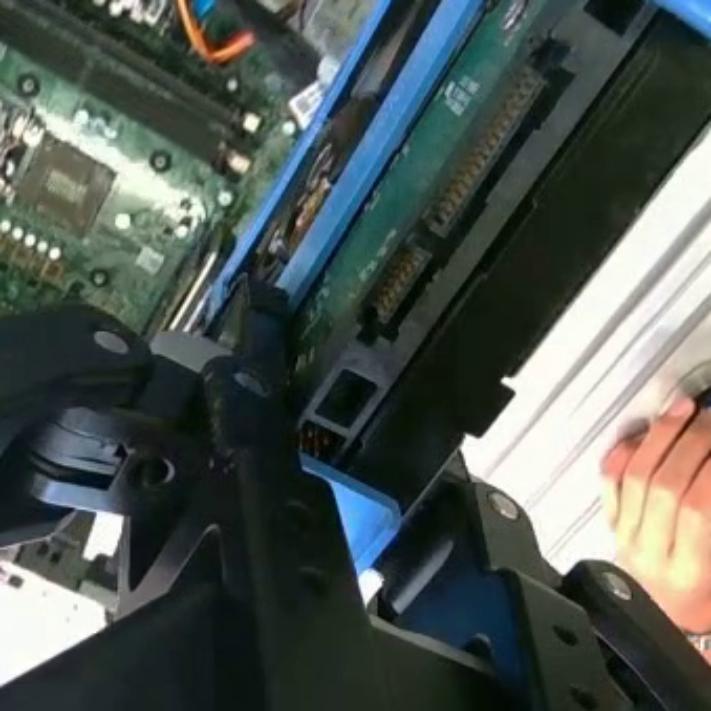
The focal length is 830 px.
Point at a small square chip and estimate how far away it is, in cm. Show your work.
Pixel: (63, 183)
Edges: (28, 166), (101, 202)
Apparent span = √((101 − 28)² + (202 − 166)²) = 81 px
Real span ≈ 4.2 cm
Distance = focal length × real span / apparent span = 830 × 4.2 / 81 = 43.0 cm
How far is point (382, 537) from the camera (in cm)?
12.9
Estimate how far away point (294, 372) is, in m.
0.13
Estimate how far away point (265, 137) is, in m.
0.43
